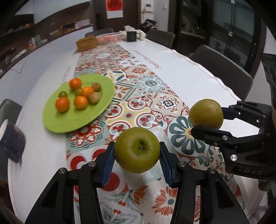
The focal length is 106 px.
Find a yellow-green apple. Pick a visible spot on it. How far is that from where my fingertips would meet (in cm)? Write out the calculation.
Where the fingertips would meet: pixel (136, 144), depth ~ 13.1 cm
Yellow-green apple: pixel (137, 150), depth ~ 9.9 cm
Forward = object depth - fingertip depth = 9.9 - 13.1 = -3.2 cm
Right of the fingertips ~ 0.1 cm
Down from the fingertips ~ -0.3 cm
Distance = sqrt(forward**2 + right**2 + down**2) = sqrt((-3.2)**2 + 0.1**2 + (-0.3)**2) = 3.2 cm
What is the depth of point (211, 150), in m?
0.17
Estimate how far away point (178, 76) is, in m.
0.33
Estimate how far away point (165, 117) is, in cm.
21.9
